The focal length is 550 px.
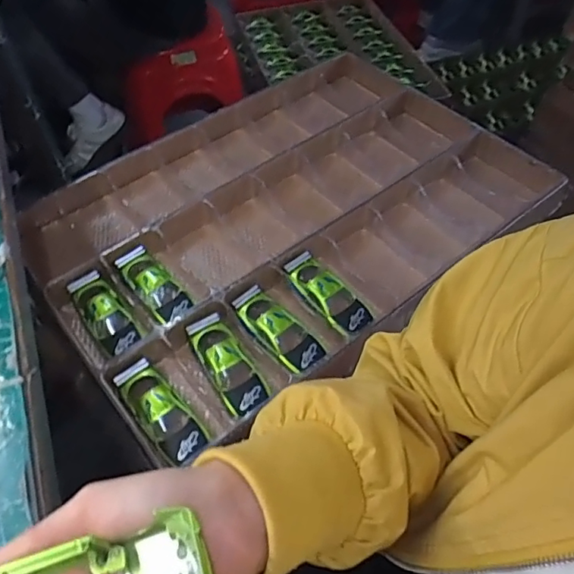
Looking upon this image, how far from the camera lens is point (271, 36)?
1.737 m

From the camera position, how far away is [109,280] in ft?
2.300

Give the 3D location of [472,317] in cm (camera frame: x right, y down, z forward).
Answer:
(11.0, 1.8, 32.6)

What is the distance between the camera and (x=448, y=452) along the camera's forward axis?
0.341 meters

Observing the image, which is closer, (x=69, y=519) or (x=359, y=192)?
(x=69, y=519)

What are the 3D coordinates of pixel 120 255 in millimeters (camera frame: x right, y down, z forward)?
(-215, -40, 712)

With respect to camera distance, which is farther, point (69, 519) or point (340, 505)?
point (340, 505)

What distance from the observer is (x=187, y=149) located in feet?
2.882

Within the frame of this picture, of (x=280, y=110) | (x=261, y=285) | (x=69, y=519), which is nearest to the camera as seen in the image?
(x=69, y=519)

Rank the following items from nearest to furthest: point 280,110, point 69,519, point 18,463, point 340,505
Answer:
point 69,519
point 340,505
point 18,463
point 280,110

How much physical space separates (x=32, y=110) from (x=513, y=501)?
1.221 meters

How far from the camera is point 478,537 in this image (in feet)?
0.886

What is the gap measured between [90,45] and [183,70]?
247 mm

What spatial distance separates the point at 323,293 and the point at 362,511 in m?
0.392

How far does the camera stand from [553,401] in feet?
0.795

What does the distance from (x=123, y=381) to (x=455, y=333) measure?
405 millimetres

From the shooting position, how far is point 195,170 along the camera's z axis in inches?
32.83

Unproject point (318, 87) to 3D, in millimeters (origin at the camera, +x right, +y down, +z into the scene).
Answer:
(54, -348, 957)

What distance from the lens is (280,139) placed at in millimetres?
890

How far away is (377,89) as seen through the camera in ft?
3.169

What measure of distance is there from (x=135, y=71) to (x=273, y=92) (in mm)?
621

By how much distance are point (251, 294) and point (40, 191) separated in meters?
0.969

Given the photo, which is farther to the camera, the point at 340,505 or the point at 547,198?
the point at 547,198
